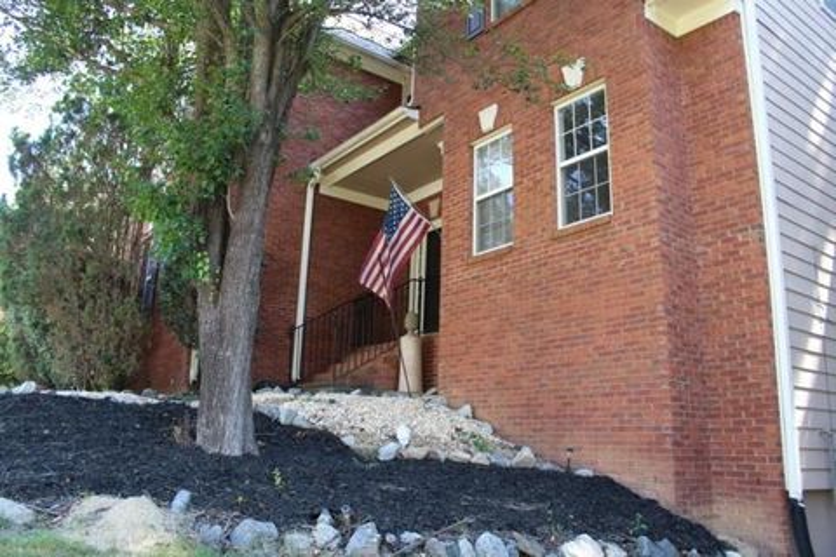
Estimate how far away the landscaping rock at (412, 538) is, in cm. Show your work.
Edge pixels: (399, 537), (423, 537)
Physical span ≈ 14.0 cm
Span in the image = 423 − 399 = 24 px
Focal length ≈ 740 px
Distance = focal length × physical span / span in the image = 740 × 14.0 / 24 = 431.7 cm
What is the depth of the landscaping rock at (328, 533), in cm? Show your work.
Edge pixels: (326, 521), (326, 549)
Physical span ≈ 15.8 cm
Span in the image = 549 − 521 = 28 px
Distance = focal length × physical span / span in the image = 740 × 15.8 / 28 = 417.6 cm
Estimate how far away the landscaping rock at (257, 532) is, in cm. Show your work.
Edge pixels: (230, 534), (278, 534)
Physical span ≈ 27.1 cm
Span in the image = 278 − 230 = 48 px
Distance = focal length × physical span / span in the image = 740 × 27.1 / 48 = 417.8 cm
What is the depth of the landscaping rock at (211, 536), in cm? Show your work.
Edge pixels: (198, 534), (224, 534)
Physical span ≈ 14.3 cm
Span in the image = 224 − 198 = 26 px
Distance = focal length × physical span / span in the image = 740 × 14.3 / 26 = 407.0 cm
